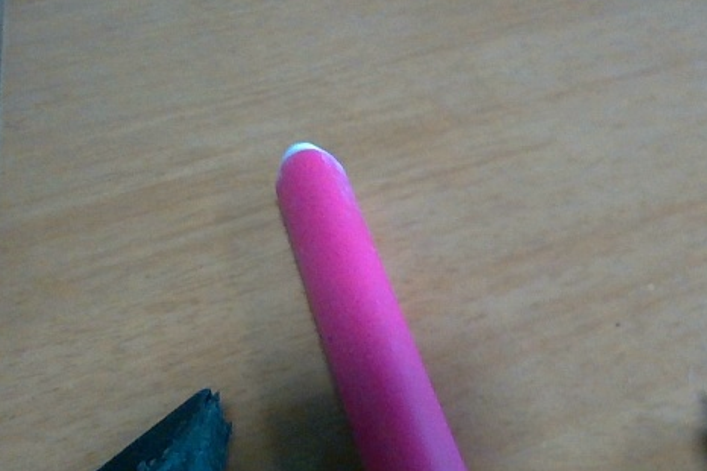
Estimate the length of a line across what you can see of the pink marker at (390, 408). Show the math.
Actual size ≈ 1.5 cm
Edge pixels: (350, 424), (434, 392)
Size in pixels = √((434 - 350)² + (424 - 392)²) = 90 px
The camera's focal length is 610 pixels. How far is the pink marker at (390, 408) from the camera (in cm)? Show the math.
Depth = focal length · actual size / size in pixels = 610 · 1.5 / 90 = 10.2 cm
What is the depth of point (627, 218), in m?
0.136
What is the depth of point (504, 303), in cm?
12.2
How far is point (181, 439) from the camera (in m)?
0.085
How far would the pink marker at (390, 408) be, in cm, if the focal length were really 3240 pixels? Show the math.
Depth = focal length · actual size / size in pixels = 3240 · 1.5 / 90 = 54.0 cm
